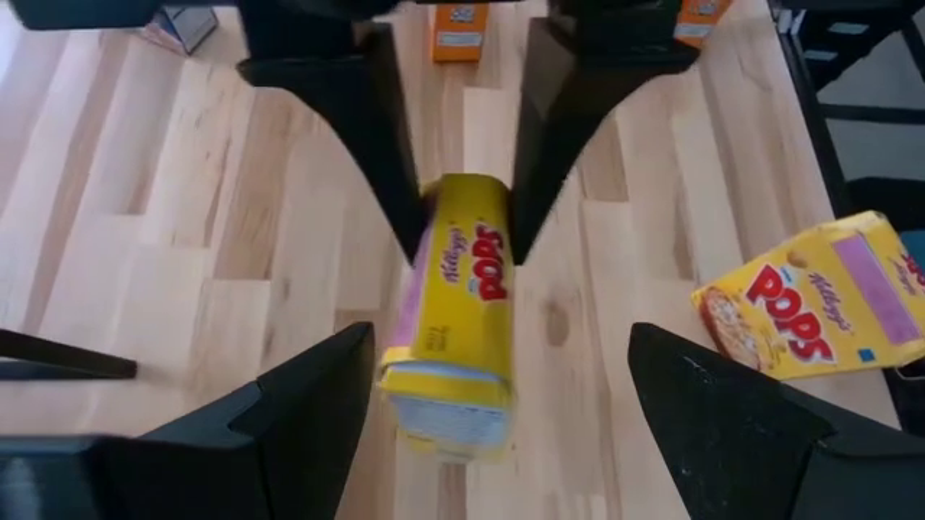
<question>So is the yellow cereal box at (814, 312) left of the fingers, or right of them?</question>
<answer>right</answer>
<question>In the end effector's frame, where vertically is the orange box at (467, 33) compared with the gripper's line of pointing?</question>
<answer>up by 0.101 m</answer>
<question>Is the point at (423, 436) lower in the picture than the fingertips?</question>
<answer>yes</answer>
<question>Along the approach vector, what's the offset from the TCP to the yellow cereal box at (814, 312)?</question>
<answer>0.137 m</answer>
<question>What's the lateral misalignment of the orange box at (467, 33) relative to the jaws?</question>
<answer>left by 0.010 m</answer>
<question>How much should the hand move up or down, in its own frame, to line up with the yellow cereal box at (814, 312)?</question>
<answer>down by 0.058 m</answer>
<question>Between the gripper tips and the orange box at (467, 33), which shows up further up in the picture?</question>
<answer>the orange box at (467, 33)</answer>
